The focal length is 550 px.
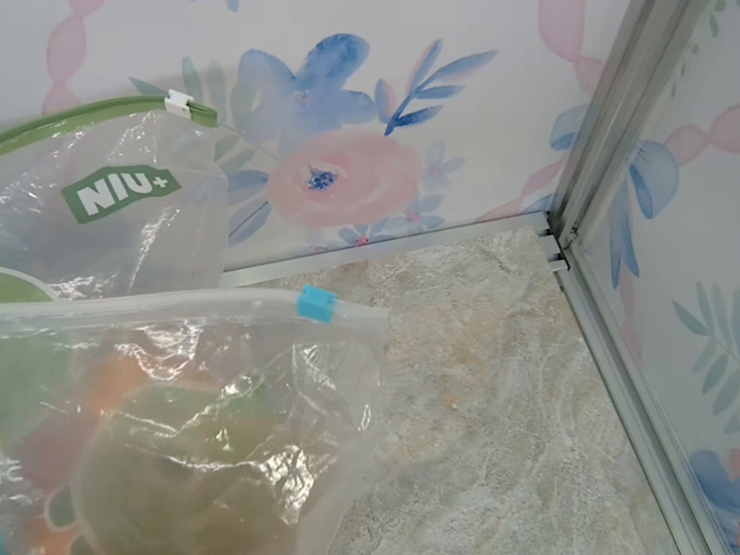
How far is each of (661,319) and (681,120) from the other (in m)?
0.159

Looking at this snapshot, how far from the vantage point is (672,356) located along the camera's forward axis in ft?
1.592

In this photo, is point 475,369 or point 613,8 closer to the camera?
point 613,8

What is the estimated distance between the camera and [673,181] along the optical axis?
0.445m

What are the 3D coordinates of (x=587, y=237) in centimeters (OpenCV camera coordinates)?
(22.2, -3.8, 58.3)

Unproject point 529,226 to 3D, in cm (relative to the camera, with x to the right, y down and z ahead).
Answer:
(16.6, -5.0, 59.4)

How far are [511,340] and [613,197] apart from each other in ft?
0.516

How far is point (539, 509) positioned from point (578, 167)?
0.968ft

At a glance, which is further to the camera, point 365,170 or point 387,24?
point 365,170

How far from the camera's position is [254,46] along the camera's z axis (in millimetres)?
385

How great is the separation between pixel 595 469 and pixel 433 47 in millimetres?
340

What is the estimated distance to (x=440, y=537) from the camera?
0.436m

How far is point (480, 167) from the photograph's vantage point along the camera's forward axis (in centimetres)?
53.5

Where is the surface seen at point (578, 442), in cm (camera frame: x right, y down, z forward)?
(17.3, 13.0, 47.4)

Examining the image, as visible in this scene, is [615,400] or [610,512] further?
[615,400]

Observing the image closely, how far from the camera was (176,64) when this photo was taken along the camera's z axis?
38.2cm

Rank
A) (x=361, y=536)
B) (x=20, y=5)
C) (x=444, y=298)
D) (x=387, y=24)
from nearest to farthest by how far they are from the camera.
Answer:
(x=20, y=5) < (x=387, y=24) < (x=361, y=536) < (x=444, y=298)

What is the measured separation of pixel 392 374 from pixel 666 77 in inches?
12.30

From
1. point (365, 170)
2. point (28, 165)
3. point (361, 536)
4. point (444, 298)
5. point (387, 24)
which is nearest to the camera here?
point (28, 165)

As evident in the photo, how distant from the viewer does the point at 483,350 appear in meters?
0.518

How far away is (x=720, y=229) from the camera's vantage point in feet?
1.337

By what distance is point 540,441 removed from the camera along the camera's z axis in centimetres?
47.7

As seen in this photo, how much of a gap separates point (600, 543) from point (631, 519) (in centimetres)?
3.2
